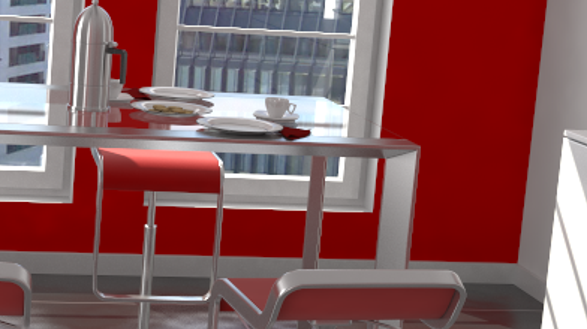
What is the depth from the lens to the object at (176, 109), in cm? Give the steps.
Opposite edges: (132, 107), (210, 111)
True size parallel to the image plane ≈ 20.6 cm
Size in the image = √((210 - 132)² + (111 - 107)²) = 78 px
Focal length ≈ 1330 px
Depth = focal length × true size / size in the image = 1330 × 20.6 / 78 = 351.3 cm
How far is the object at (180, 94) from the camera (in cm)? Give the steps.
Opposite edges: (139, 91), (212, 97)
True size parallel to the image plane ≈ 20.8 cm
Size in the image = √((212 - 139)² + (97 - 91)²) = 73 px
Depth = focal length × true size / size in the image = 1330 × 20.8 / 73 = 379.0 cm
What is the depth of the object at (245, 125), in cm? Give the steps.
Opposite edges: (198, 123), (282, 128)
True size parallel to the image plane ≈ 20.7 cm
Size in the image = √((282 - 198)² + (128 - 123)²) = 84 px
Depth = focal length × true size / size in the image = 1330 × 20.7 / 84 = 327.8 cm
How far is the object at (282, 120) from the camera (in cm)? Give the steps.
Opposite edges: (252, 114), (298, 118)
True size parallel to the image plane ≈ 12.1 cm
Size in the image = √((298 - 252)² + (118 - 114)²) = 46 px
Depth = focal length × true size / size in the image = 1330 × 12.1 / 46 = 349.8 cm
